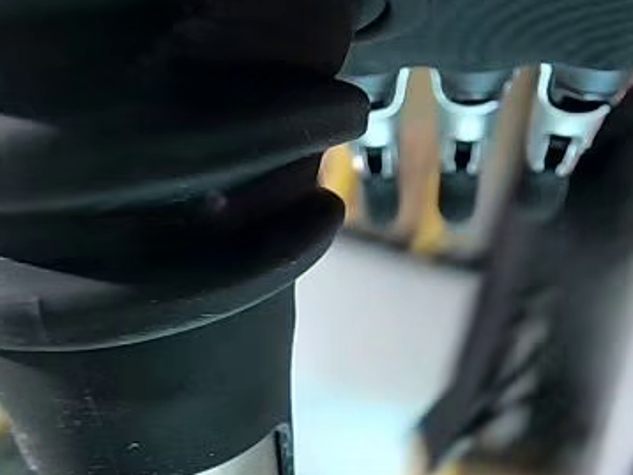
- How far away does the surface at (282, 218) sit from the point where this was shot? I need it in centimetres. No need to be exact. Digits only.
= 6
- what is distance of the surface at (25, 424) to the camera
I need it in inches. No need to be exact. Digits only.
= 3
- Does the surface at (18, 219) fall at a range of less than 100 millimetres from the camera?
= yes
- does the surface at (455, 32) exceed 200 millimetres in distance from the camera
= no
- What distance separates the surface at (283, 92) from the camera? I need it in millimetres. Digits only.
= 55
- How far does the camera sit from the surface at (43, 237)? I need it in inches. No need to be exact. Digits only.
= 2
